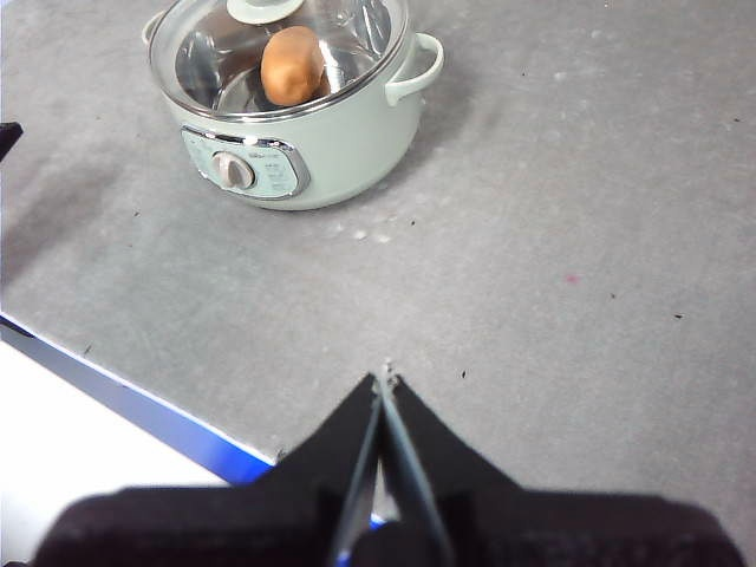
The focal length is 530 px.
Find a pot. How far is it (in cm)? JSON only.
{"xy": [297, 131], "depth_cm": 44.1}
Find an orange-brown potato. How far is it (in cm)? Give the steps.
Pixel: (292, 65)
Edge pixels: (260, 74), (322, 58)
Span in the image = √((322 - 260)² + (74 - 58)²) = 64 px
Physical span ≈ 6.5 cm
Distance from the camera = focal length · physical span / span in the image = 530 · 6.5 / 64 = 53.8 cm
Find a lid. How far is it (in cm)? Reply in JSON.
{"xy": [337, 36], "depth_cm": 56.1}
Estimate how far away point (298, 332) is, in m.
0.481
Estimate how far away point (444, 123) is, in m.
0.587
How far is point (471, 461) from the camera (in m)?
0.089
